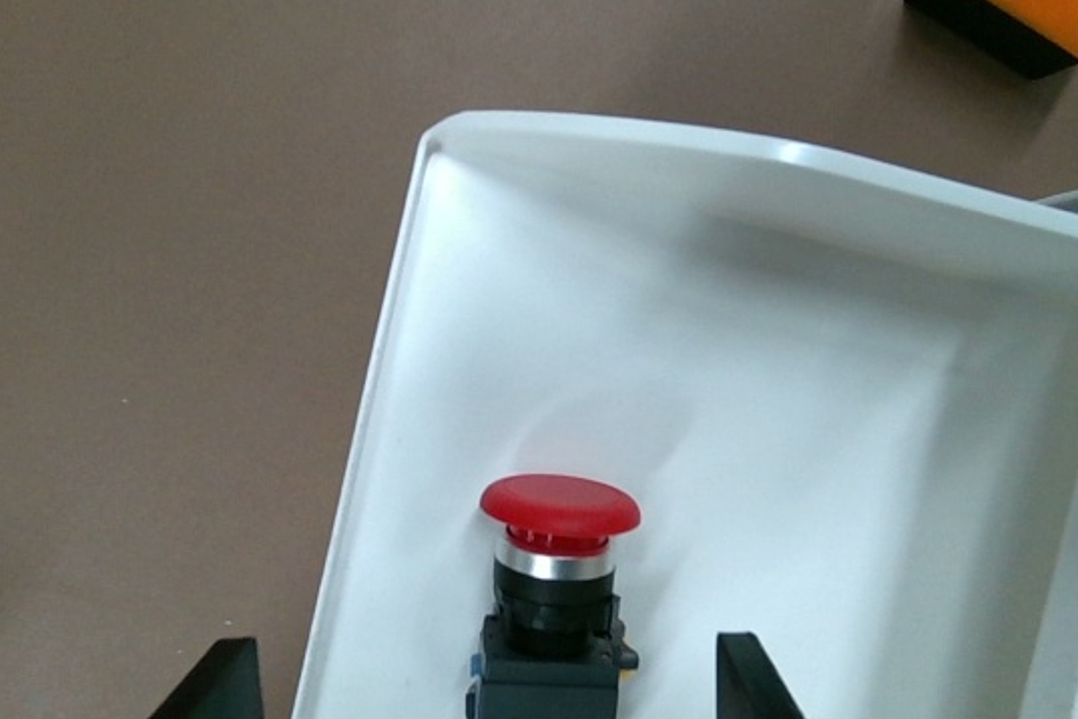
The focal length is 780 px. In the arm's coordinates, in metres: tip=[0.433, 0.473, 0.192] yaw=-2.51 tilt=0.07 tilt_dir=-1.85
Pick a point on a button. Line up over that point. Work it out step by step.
Button: at (553, 655)
Going straight down, the gripper lands at: (487, 599)
Gap right in the picture ~ 0.015 m
Gap up in the picture ~ -0.010 m
Picture right, in the arm's axes = (cos(yaw), sin(yaw)) = (cos(-2.51), sin(-2.51)) = (-0.807, -0.590)
Picture up, in the arm's axes = (-sin(yaw), cos(yaw)) = (0.590, -0.807)
Move = gap right * picture right + gap up * picture up = 0.015 * (-0.807, -0.590) + (-0.010) * (0.590, -0.807) = (-0.018, -0.001) m
Target = tip + move = (0.433, 0.473) + (-0.018, -0.001) = (0.415, 0.472) m
Distance to move = sqrt((-0.018)**2 + (-0.001)**2) = 0.018 m
Lined up before the move (within 0.02 m)? 0.018 < 0.02, so yes
